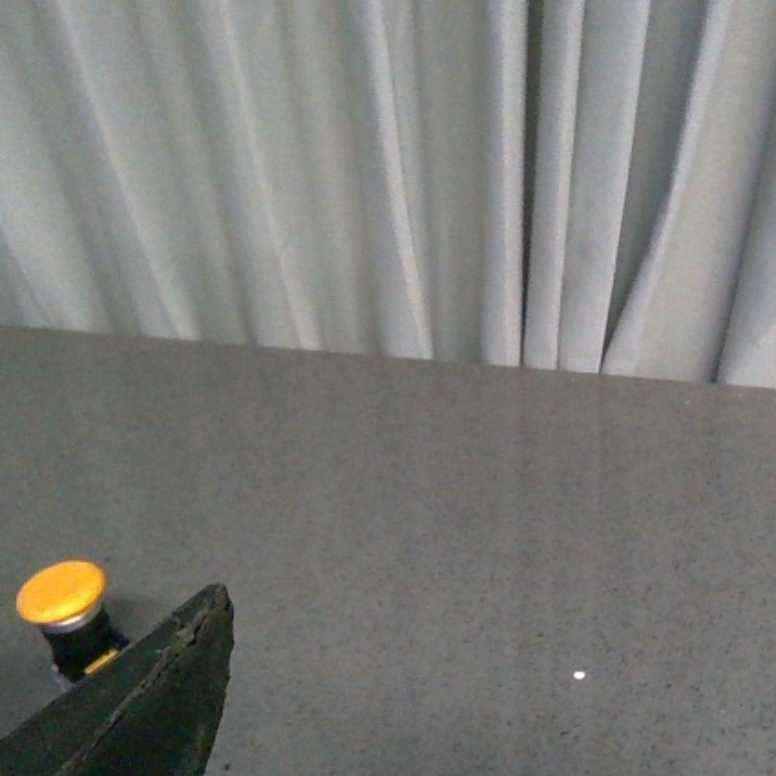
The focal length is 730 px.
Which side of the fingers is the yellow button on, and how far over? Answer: Close to 19.8 cm to the left.
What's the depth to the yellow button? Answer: It's 33.1 cm away.
